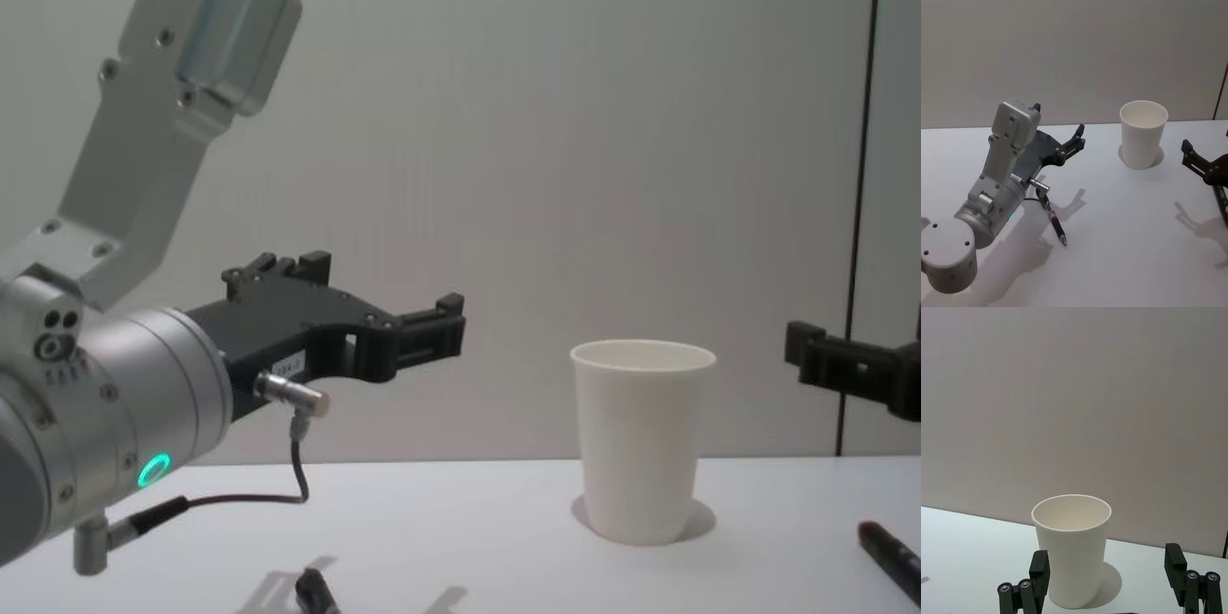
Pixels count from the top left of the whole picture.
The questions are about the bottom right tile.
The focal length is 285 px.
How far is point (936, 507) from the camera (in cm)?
56.6
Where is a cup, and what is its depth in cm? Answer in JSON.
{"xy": [1072, 548], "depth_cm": 29.6}
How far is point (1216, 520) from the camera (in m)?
0.401
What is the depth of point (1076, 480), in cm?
44.6
